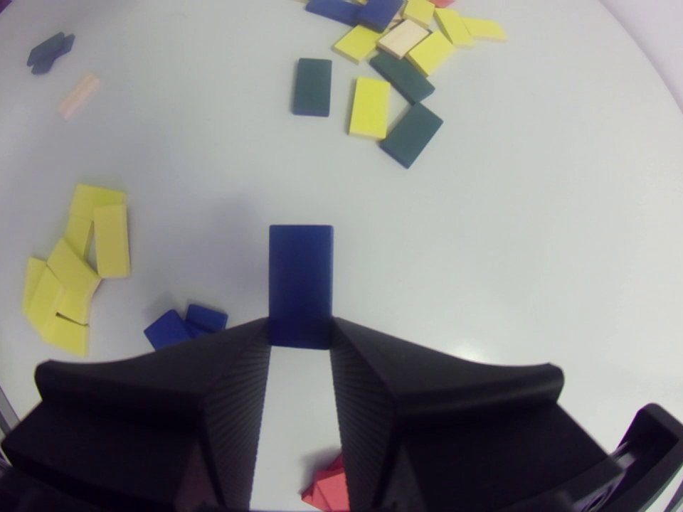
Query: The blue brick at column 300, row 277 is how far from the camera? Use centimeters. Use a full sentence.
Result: The distance between the lens and the blue brick at column 300, row 277 is 12.1 centimeters.
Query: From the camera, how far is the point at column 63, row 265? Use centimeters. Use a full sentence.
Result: Looking through the camera, the point at column 63, row 265 is about 14.2 centimeters away.
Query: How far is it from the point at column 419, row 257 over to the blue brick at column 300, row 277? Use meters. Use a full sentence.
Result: Measured point to point, the point at column 419, row 257 and the blue brick at column 300, row 277 are 0.080 meters apart.
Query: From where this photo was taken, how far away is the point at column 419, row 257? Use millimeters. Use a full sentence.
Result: The camera sees the point at column 419, row 257 at a depth of 176 millimeters.
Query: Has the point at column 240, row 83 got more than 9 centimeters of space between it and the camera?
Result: yes
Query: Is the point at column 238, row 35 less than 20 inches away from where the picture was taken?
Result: yes
